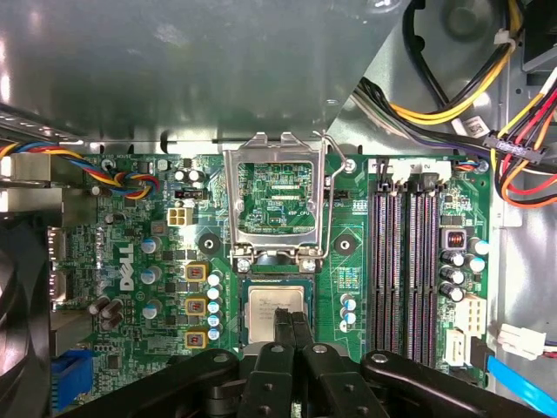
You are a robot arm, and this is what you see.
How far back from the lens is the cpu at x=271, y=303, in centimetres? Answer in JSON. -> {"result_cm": 18}
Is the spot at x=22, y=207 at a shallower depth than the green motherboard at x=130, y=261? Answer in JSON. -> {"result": true}
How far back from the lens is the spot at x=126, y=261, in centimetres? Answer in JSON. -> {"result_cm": 19}
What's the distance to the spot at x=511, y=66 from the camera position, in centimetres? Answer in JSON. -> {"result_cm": 19}
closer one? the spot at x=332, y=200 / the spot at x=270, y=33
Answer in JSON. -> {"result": "spot at x=270, y=33"}
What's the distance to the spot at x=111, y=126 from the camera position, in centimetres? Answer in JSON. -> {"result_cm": 16}
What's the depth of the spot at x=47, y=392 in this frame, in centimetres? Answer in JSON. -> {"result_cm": 14}
